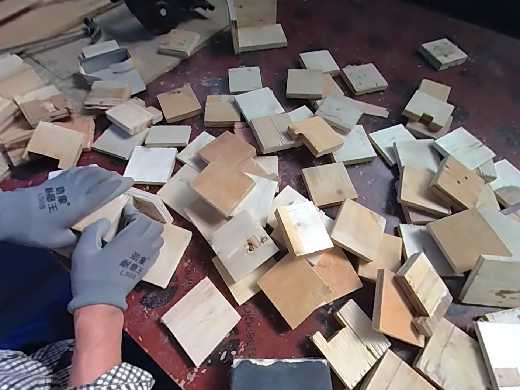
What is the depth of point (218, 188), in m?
0.470
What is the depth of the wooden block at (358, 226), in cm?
46.4
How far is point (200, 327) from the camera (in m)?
0.407
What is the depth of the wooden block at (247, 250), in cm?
44.1
